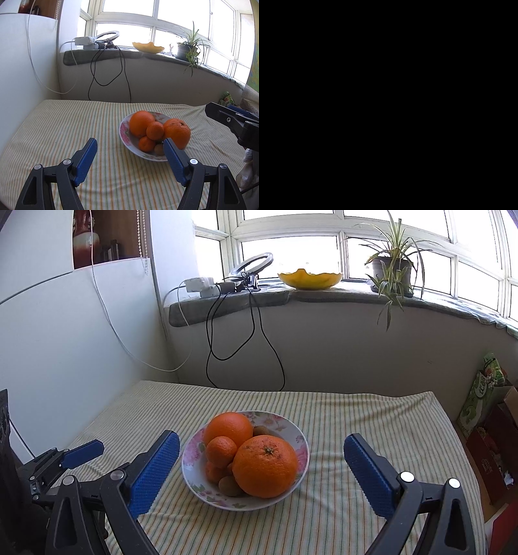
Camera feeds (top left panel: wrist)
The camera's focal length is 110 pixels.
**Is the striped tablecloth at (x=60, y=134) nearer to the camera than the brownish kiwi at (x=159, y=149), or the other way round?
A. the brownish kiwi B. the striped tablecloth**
A

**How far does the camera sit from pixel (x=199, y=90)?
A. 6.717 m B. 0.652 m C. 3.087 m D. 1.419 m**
B

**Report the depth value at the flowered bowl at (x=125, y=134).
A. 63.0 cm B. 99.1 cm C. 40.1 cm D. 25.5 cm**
D

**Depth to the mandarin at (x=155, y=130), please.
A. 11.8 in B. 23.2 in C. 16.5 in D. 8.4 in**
D

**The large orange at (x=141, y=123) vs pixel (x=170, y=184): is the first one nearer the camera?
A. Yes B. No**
B

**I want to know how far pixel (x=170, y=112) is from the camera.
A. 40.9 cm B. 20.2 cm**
A

